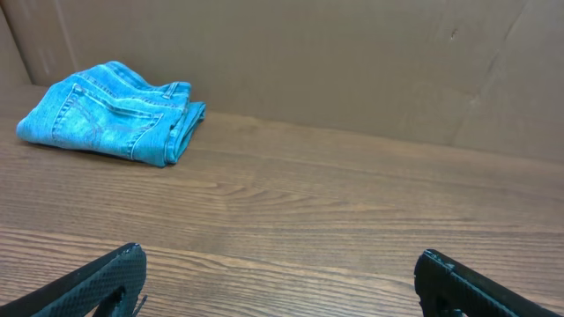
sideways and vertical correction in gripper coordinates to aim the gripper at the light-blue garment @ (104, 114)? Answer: left by 27.5 centimetres / down by 5.8 centimetres
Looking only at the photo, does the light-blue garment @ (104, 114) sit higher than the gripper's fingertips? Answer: yes
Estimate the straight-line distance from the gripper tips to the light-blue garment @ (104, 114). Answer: 45.0 centimetres
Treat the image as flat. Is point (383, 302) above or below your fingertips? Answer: below
